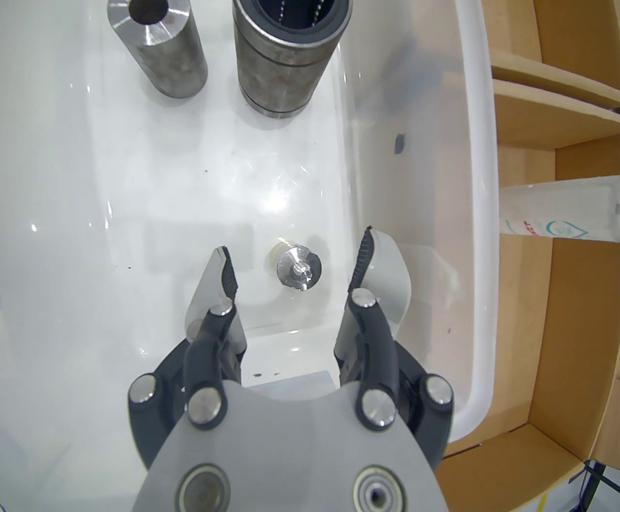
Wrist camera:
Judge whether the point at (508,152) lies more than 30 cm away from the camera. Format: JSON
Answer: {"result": false}
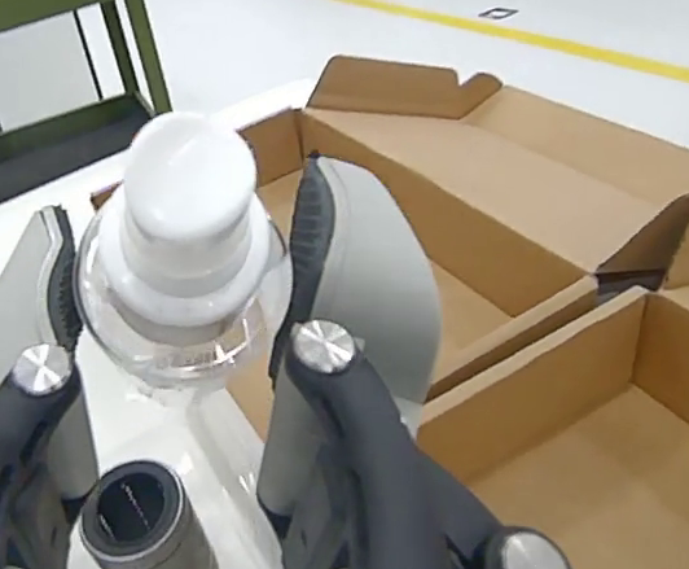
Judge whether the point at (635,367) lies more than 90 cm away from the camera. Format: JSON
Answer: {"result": false}
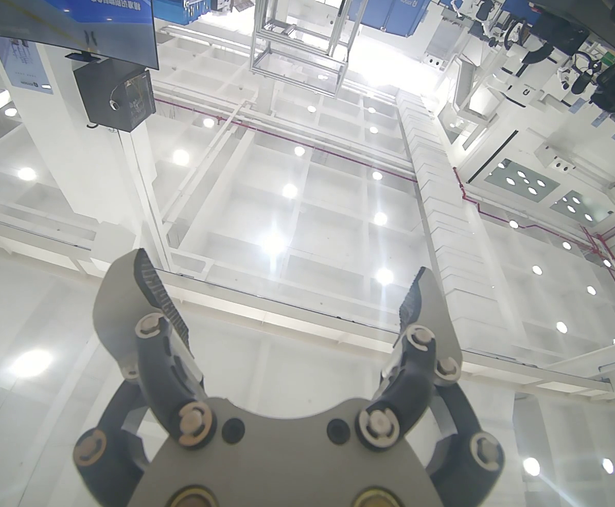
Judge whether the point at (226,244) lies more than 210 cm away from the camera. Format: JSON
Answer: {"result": true}
